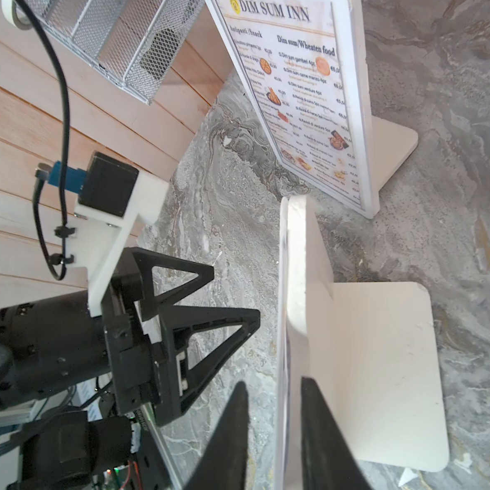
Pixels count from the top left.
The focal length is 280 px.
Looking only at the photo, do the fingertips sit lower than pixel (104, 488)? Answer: No.
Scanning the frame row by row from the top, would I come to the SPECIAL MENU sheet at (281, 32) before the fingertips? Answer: Yes.
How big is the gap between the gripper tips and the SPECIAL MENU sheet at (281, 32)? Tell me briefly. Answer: It's 8.8 inches.
